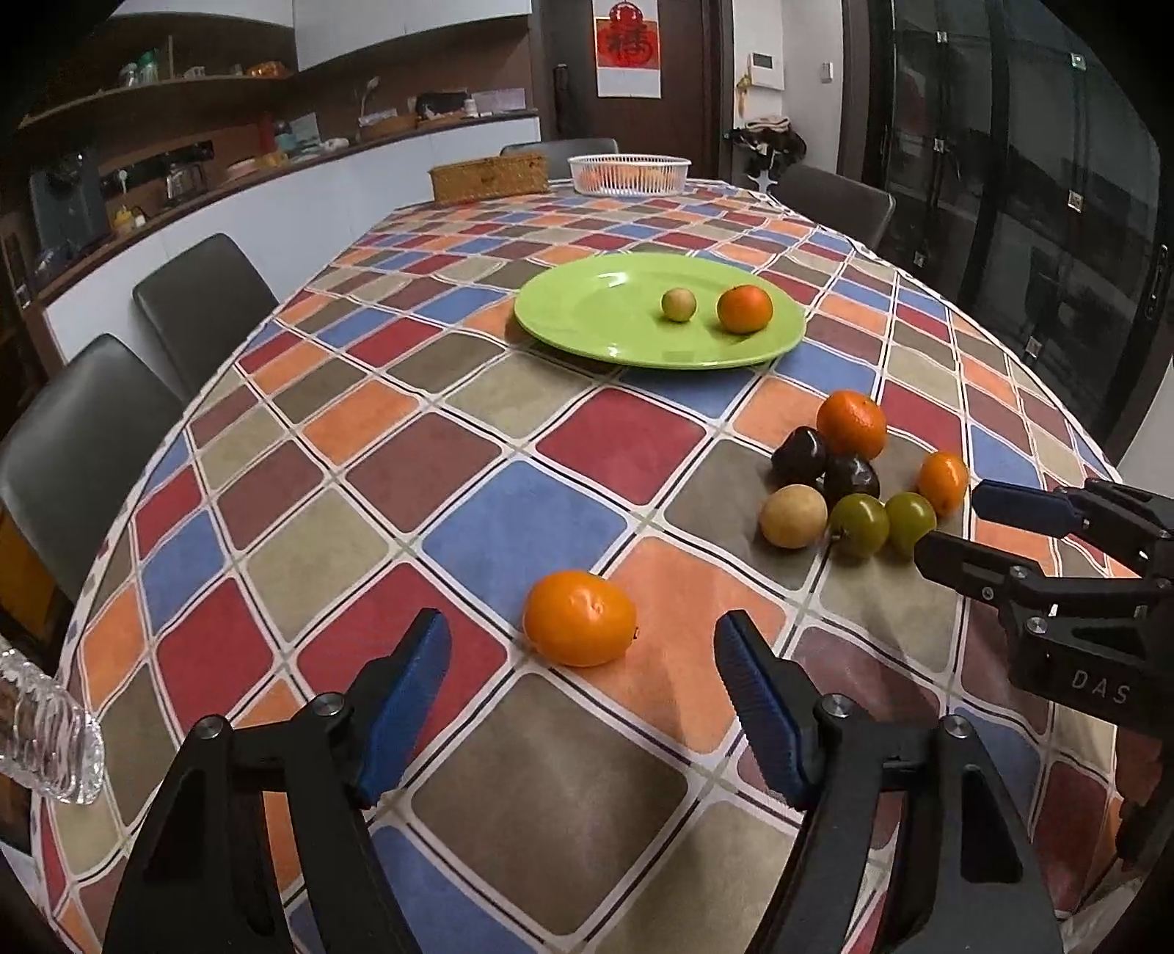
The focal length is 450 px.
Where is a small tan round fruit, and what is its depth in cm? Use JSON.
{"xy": [792, 518], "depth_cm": 16.5}
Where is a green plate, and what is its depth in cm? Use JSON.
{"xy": [596, 306], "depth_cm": 33.6}
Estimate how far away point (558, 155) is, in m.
1.037
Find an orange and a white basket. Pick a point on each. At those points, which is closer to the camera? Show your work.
Orange: at (580, 621), depth ≈ 13.8 cm
White basket: at (629, 173), depth ≈ 71.8 cm
Compare the depths: 13.8 < 71.8
Answer: orange
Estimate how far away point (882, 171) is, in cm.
119.6
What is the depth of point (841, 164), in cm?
128.2
